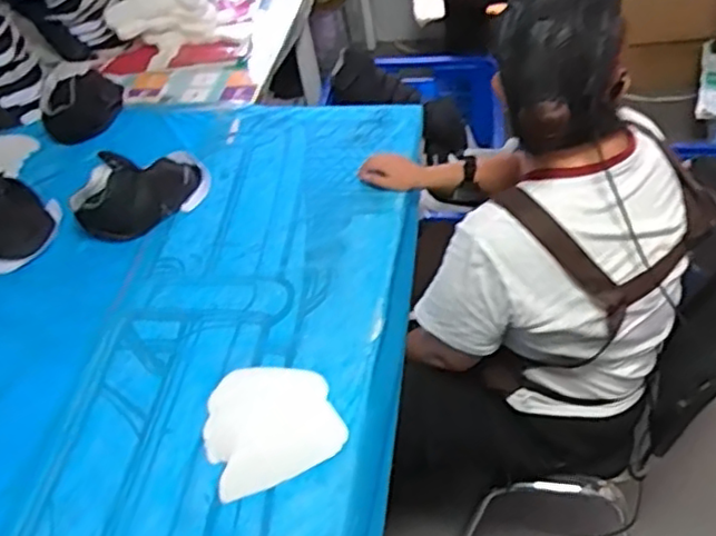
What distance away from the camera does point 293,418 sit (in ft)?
3.54

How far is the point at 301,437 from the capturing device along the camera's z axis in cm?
105.6

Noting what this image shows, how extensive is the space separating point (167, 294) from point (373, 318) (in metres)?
0.40

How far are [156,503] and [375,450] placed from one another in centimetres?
32.5

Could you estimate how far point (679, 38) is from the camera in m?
2.53

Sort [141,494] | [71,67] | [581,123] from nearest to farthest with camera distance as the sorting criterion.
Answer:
[581,123], [141,494], [71,67]

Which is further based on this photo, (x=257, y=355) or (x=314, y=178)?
(x=314, y=178)

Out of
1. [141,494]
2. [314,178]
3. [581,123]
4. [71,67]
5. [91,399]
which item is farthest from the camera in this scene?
[71,67]

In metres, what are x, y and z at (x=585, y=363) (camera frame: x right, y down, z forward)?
(0.351, 0.147, 1.065)

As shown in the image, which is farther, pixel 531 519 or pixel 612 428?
pixel 531 519

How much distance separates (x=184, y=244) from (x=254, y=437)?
1.546ft

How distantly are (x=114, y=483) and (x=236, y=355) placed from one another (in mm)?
267

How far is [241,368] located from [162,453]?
0.577 ft

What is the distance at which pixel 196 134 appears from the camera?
1626 millimetres

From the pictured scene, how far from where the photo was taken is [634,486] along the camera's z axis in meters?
1.31

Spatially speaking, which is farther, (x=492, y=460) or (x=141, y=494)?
(x=492, y=460)

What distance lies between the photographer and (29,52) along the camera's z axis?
1.74 metres

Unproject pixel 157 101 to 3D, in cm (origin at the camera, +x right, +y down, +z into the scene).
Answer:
(-49.0, -40.8, 174.5)

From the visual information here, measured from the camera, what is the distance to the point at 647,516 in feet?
5.43

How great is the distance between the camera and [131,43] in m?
1.90

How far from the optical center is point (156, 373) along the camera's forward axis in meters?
1.20

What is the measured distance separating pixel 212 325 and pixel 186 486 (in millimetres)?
302

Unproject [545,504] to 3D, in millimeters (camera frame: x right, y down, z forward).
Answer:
(435, 551, 1609)
